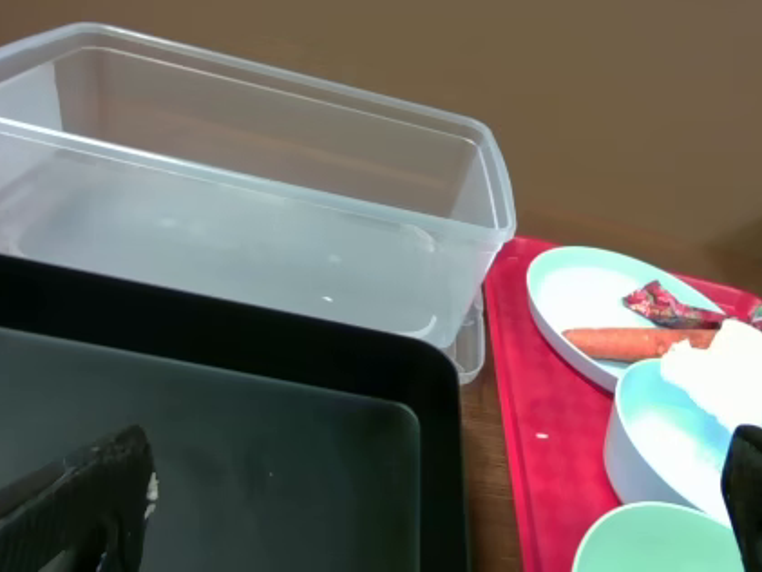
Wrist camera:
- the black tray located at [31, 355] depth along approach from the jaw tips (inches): 7
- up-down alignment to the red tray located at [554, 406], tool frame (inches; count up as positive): -7
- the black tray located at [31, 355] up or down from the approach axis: down
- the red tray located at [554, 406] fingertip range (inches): 11
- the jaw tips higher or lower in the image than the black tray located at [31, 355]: lower
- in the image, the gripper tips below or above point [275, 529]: above
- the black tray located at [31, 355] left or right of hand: left
